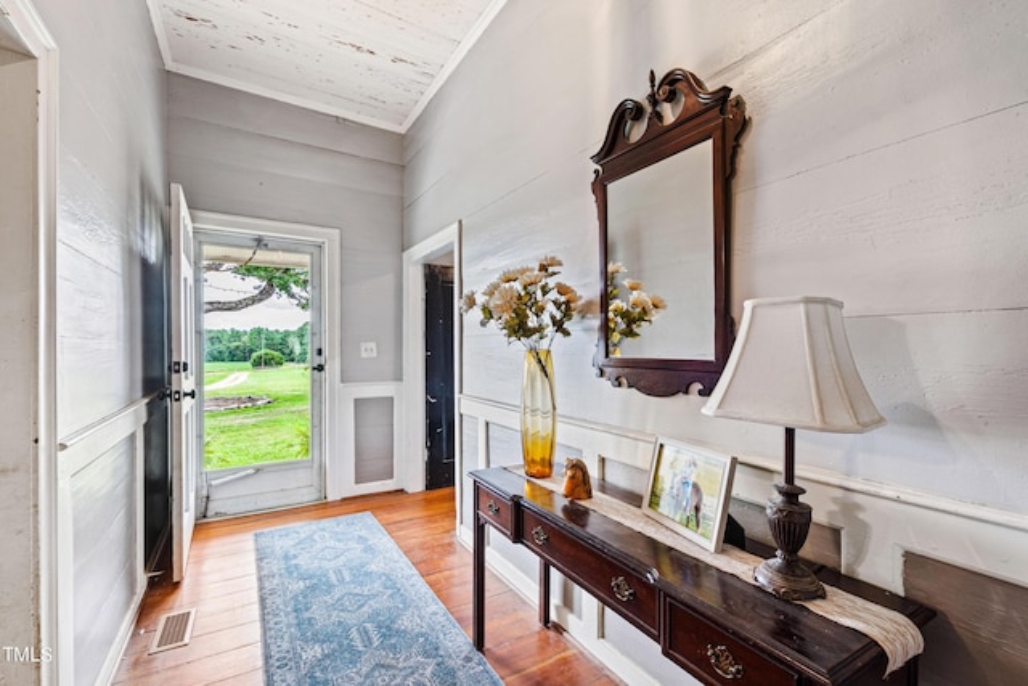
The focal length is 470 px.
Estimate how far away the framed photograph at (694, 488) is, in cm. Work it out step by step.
Edges: (705, 447), (686, 538)
Real size ≈ 24.6 cm
Size in the image = sqrt((705 - 686)^2 + (538 - 447)^2) = 93 px
Distance from the camera = focal length * real size / size in the image = 470 * 24.6 / 93 = 124.3 cm
